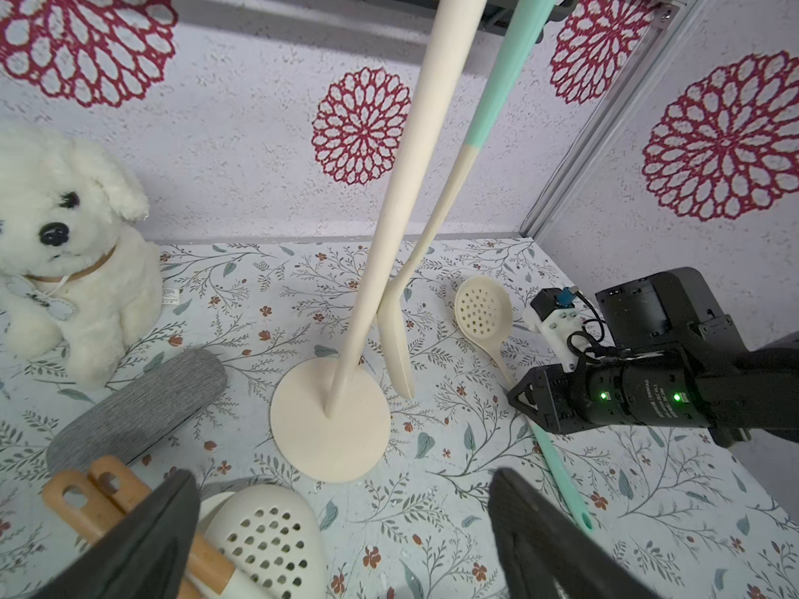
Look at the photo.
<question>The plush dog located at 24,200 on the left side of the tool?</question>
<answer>Yes.</answer>
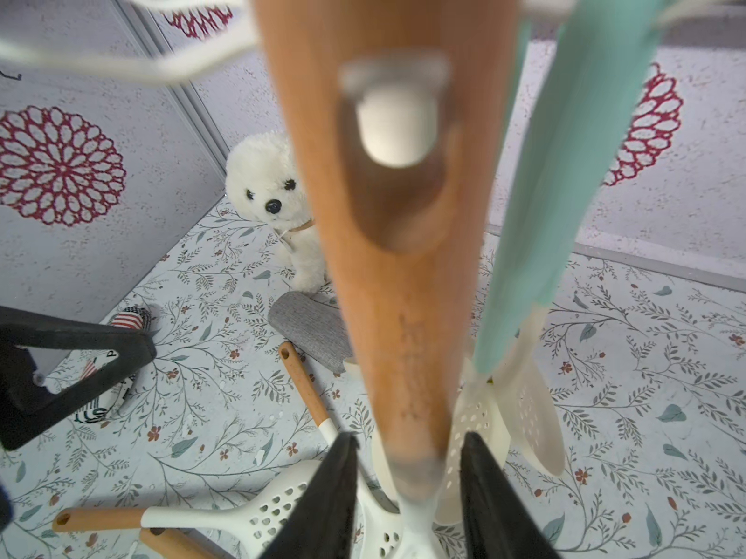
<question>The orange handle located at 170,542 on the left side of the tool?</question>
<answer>Yes.</answer>
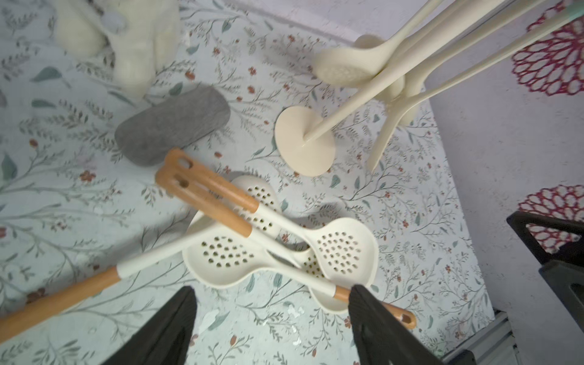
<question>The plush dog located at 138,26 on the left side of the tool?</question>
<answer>Yes.</answer>
